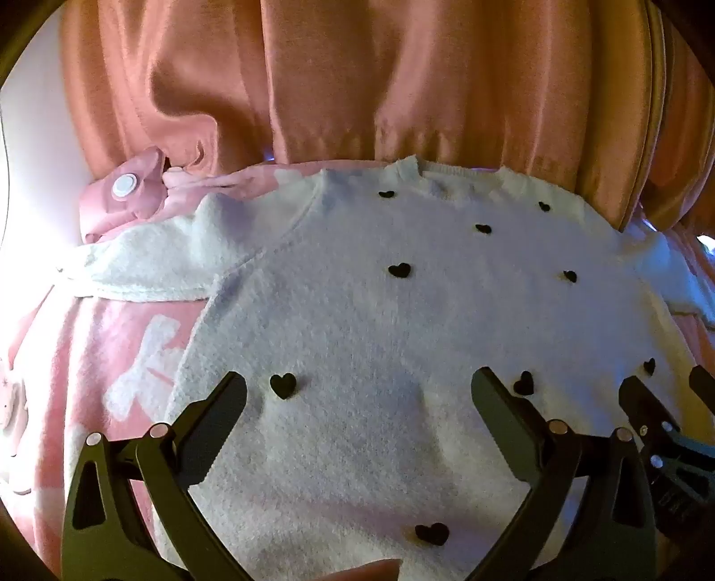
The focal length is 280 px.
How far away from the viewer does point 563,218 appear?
0.810 feet

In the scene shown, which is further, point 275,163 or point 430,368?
point 275,163

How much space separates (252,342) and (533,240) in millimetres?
261

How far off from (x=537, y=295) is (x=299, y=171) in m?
0.331

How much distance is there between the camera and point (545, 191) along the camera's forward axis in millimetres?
275

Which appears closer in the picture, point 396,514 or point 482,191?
point 396,514

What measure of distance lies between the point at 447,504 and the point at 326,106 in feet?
1.336

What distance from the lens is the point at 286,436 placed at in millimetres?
129

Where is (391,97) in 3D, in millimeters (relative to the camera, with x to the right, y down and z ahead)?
(47, -263, 293)

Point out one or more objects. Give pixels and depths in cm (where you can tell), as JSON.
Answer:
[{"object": "small white fuzzy sweater", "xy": [380, 322], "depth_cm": 17.8}, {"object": "pink blanket", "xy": [90, 357]}, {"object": "white round button", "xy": [125, 185]}]

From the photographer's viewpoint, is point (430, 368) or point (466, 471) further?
point (430, 368)

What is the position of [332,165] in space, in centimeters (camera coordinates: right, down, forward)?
(-3.3, -18.0, 34.9)

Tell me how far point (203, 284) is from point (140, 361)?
8.7cm

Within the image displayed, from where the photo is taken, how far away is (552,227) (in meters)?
0.236

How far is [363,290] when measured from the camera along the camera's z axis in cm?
19.6

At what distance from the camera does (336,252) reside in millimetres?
224

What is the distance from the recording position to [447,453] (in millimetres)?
118

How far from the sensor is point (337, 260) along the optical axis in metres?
0.218
